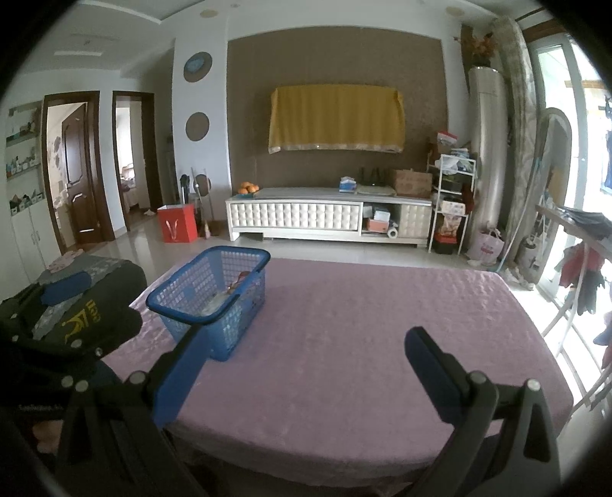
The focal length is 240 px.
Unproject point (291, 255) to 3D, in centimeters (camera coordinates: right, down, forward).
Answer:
(-12.1, -2.6, 175.8)

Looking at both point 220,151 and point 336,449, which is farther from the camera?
point 220,151

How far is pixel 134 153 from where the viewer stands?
2.802 metres

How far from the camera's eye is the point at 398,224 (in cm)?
176.8

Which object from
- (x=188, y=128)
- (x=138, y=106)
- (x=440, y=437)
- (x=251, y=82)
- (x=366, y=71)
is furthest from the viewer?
(x=138, y=106)

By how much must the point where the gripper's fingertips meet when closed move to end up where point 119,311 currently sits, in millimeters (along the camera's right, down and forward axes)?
(-107, -7, -31)

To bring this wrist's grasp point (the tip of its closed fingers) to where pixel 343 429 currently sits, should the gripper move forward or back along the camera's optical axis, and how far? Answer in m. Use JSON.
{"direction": "forward", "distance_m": 0.150}

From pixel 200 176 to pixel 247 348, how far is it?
215.3 centimetres

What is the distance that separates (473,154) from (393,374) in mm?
1860

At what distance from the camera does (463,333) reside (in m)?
0.427

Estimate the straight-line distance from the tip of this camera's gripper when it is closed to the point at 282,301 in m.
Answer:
0.449

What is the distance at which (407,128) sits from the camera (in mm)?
1648

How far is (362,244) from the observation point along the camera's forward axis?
6.252 feet

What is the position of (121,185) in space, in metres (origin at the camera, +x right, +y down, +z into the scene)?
(-2.433, -0.960, 2.228)

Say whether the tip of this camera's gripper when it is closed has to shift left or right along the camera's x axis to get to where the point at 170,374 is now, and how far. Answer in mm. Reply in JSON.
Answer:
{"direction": "left", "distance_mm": 54}

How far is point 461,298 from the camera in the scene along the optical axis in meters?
0.539

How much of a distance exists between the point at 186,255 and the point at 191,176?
0.868 metres

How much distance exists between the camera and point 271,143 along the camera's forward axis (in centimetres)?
180.5

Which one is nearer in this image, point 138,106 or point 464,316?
point 464,316

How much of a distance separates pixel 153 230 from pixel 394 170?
271.1cm

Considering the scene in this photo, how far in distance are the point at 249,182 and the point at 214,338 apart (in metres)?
2.014

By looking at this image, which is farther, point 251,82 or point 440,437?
point 251,82

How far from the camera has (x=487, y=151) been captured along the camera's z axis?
4.278 feet

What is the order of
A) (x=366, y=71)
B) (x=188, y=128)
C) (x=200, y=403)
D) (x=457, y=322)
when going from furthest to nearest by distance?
(x=188, y=128) > (x=366, y=71) > (x=457, y=322) > (x=200, y=403)

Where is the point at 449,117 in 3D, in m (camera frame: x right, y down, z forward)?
(1.251, -1.249, 1.499)

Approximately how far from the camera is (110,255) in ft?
6.140

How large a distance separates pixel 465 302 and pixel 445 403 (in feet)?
1.946
